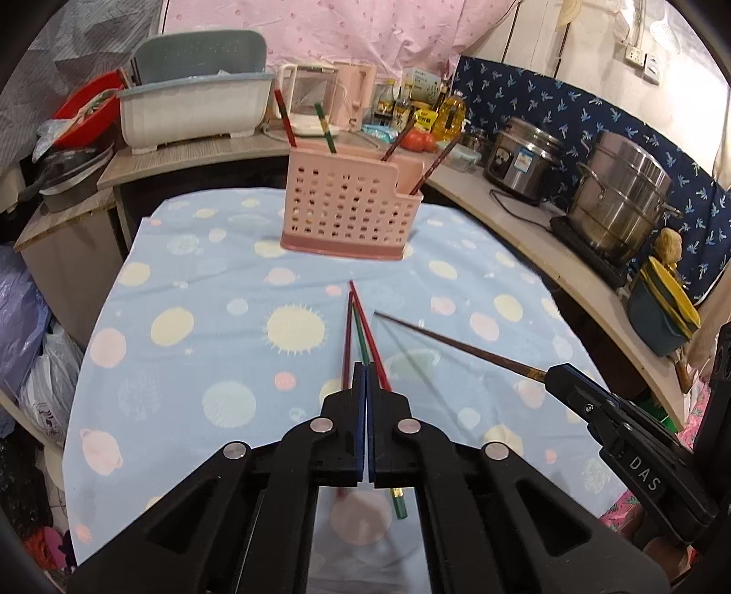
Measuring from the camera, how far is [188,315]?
0.26 metres

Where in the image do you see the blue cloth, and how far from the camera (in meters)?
[182,283], 0.289 meters

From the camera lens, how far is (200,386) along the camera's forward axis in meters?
0.21

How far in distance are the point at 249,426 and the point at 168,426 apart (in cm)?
7.5

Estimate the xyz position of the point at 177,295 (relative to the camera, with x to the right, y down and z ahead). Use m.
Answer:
(-0.220, -0.002, 0.276)

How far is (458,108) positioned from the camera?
0.84 m

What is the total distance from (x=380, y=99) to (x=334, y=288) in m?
1.06

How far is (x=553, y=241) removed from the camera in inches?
24.08

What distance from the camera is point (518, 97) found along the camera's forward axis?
834 millimetres

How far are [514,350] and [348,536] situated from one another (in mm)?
297

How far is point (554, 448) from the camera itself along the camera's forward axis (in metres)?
0.23

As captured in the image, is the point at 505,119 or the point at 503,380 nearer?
the point at 503,380

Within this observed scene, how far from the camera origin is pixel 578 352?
0.36 meters

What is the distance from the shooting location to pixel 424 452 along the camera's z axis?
6.6 cm

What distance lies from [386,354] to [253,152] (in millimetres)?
520

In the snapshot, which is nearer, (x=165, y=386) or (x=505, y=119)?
(x=165, y=386)

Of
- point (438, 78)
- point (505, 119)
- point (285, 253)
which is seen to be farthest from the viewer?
point (438, 78)

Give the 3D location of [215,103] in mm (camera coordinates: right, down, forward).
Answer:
(-347, -447, 467)
